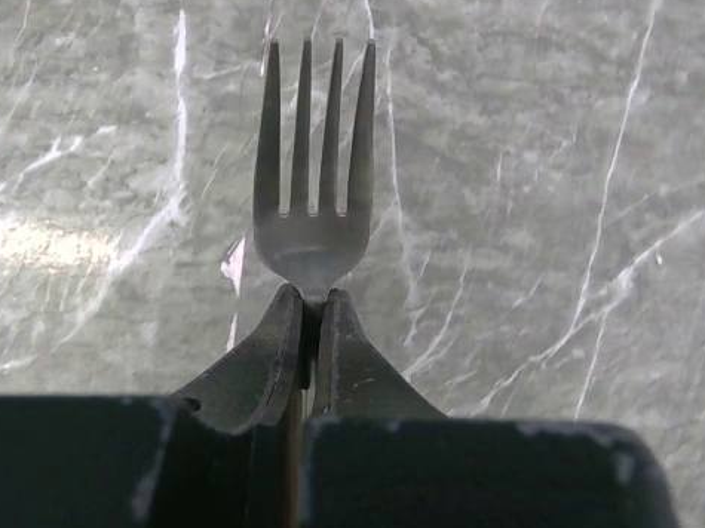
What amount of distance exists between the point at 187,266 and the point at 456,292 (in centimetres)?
14.1

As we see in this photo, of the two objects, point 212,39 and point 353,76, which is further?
point 353,76

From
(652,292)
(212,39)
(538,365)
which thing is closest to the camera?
(212,39)

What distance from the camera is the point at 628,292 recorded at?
354 millimetres

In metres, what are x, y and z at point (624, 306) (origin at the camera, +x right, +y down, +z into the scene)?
(0.163, 0.025, 0.352)

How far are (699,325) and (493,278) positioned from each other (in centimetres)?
15.4

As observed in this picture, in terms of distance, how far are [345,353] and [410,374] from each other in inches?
8.39

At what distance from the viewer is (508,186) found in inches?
12.92

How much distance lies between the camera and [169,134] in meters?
0.27

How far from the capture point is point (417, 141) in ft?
1.02

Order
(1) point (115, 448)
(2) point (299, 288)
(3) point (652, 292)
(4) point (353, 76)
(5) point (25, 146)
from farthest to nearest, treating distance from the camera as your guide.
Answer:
(3) point (652, 292) > (4) point (353, 76) > (5) point (25, 146) > (2) point (299, 288) > (1) point (115, 448)

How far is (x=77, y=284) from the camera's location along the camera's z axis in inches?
10.01

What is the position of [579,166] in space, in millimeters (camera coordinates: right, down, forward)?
(136, -58, 345)

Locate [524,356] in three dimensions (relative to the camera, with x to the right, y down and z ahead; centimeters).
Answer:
(9.6, 5.1, 32.8)

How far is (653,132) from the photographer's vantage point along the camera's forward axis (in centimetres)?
36.5

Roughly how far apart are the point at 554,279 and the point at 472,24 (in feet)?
0.50

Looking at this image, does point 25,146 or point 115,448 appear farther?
point 25,146

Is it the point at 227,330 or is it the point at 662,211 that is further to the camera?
the point at 662,211

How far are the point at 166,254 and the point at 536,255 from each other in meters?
0.20

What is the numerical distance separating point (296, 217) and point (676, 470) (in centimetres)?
33.4

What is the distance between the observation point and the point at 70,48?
0.836 ft

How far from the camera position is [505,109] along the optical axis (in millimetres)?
329

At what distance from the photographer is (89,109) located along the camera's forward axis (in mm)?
257
